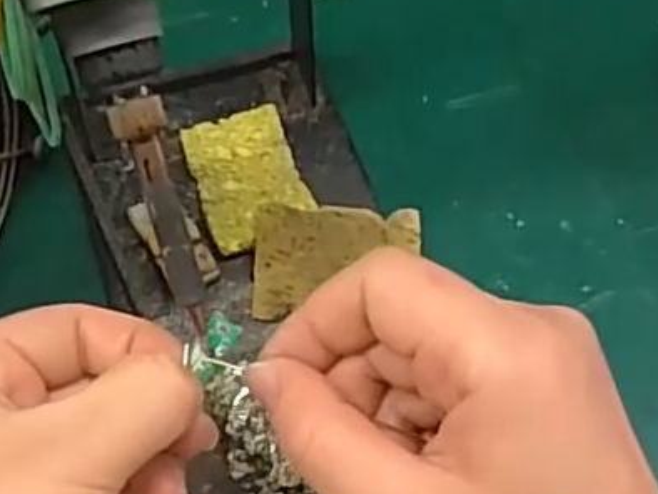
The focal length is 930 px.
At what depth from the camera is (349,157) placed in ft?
1.14

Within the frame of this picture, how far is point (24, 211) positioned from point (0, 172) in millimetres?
21

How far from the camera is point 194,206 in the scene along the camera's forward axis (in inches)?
13.15

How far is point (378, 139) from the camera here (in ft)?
1.20

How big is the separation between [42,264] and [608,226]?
21.1 centimetres

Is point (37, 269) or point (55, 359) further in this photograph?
point (37, 269)

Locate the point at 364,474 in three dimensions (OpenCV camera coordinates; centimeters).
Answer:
(0.8, 5.1, 20.6)

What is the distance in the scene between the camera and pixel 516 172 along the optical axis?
35.6 cm

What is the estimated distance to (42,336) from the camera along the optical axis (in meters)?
0.23

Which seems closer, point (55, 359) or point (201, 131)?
point (55, 359)

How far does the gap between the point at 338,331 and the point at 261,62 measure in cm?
17.6

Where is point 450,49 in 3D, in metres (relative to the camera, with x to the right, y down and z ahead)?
(0.050, -0.080, 0.387)

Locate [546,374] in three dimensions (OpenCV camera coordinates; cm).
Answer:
(4.6, 2.7, 19.6)

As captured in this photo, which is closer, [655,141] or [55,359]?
[55,359]

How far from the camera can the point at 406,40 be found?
0.39m

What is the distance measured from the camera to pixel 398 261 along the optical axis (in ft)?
0.70

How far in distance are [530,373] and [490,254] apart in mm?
146

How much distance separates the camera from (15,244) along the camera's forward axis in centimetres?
34.4

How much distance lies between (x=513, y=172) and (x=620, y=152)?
42 mm

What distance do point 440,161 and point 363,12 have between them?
0.08m

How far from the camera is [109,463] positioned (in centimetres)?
19.9
